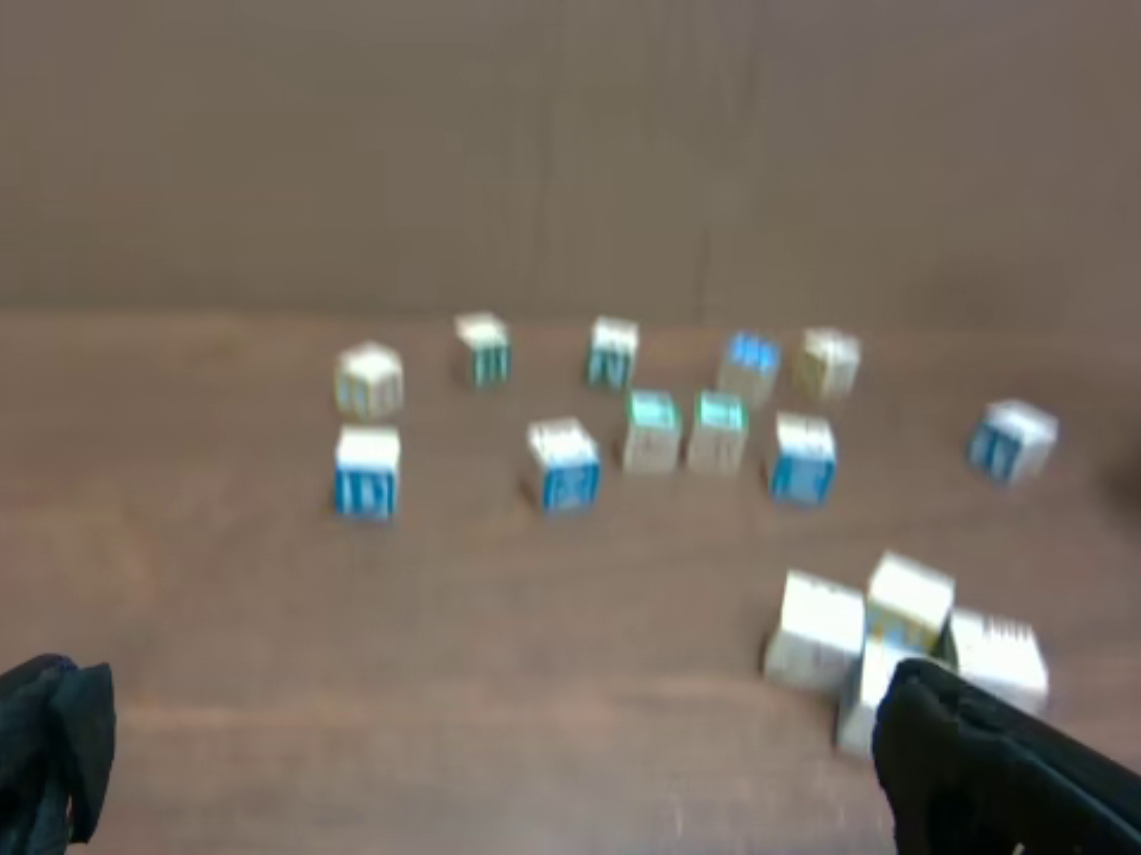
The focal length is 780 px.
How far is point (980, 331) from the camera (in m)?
0.677
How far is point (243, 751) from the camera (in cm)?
27.2
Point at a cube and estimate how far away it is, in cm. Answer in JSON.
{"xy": [814, 644], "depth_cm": 30.2}
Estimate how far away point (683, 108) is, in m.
0.566
